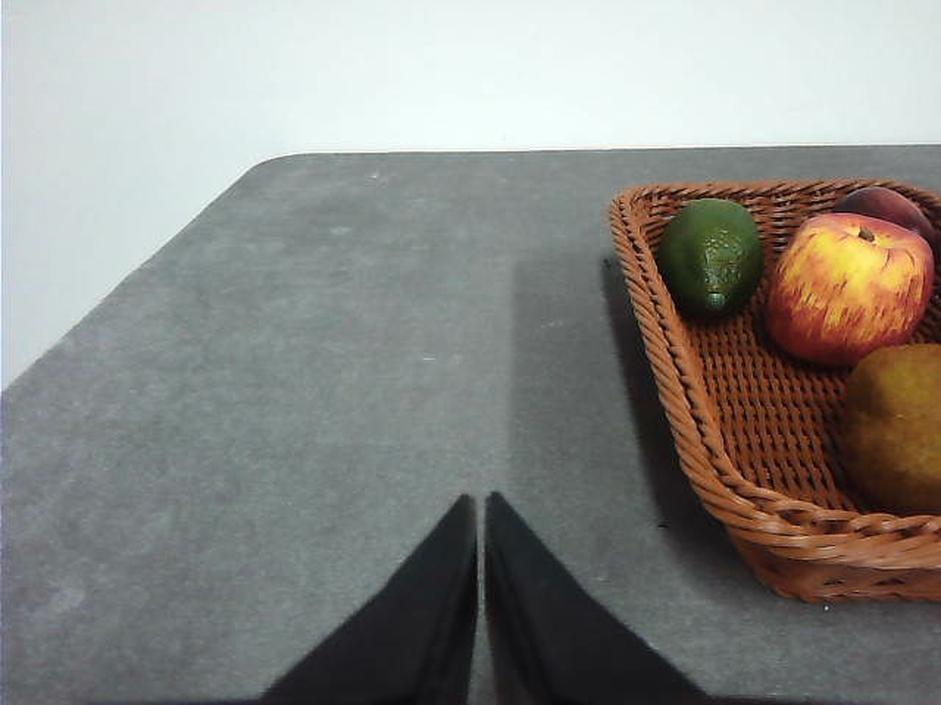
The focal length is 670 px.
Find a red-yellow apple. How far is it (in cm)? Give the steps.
Pixel: (850, 279)
Endpoints: (831, 364), (867, 218)
Apparent span = √((867 − 831)² + (364 − 218)²) = 150 px
Physical span ≈ 7.3 cm
Distance = focal length × physical span / apparent span = 670 × 7.3 / 150 = 32.6 cm
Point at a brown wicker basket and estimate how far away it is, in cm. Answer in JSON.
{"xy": [753, 414], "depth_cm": 31.0}
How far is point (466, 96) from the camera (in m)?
0.678
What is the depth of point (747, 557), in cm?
23.3
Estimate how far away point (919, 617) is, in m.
0.231
